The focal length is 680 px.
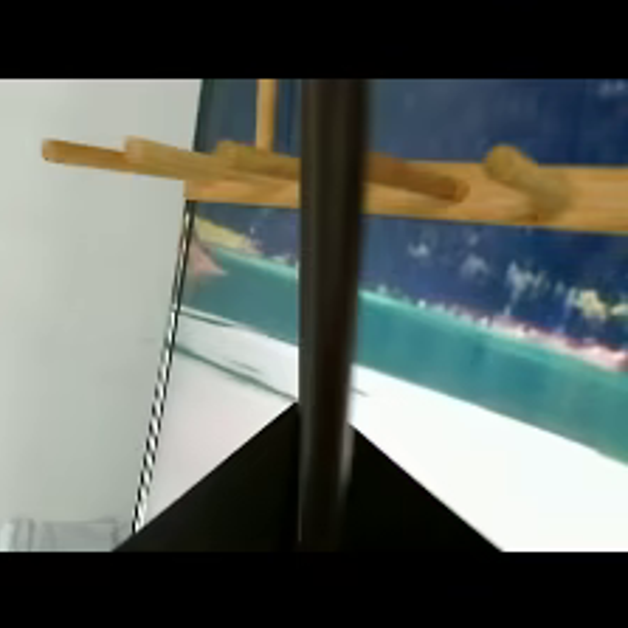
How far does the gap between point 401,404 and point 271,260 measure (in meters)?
0.09

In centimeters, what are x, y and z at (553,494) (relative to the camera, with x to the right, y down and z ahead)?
(9.4, 7.1, 26.8)

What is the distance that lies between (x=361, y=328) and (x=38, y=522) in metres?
0.24

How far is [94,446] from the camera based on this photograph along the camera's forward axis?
393 mm

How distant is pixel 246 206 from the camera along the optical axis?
33.5 cm

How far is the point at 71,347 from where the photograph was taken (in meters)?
0.39

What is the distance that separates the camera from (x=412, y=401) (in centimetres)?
29.6

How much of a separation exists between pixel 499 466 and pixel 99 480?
0.777 feet

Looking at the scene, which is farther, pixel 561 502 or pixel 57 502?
pixel 57 502

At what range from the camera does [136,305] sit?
377mm

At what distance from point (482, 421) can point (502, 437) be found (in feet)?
0.03

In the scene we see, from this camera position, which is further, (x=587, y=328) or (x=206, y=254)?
(x=206, y=254)

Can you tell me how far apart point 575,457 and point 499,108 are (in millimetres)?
139

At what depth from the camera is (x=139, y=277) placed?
1.229 ft

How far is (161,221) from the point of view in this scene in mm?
366

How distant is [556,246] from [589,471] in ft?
0.28

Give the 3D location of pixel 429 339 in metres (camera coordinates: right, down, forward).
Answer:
(0.049, 0.011, 0.291)

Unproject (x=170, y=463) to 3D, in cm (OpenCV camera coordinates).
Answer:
(-8.0, 8.3, 37.3)

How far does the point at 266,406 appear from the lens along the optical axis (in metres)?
0.34

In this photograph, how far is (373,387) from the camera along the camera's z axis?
0.31 m

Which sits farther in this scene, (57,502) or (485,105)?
(57,502)
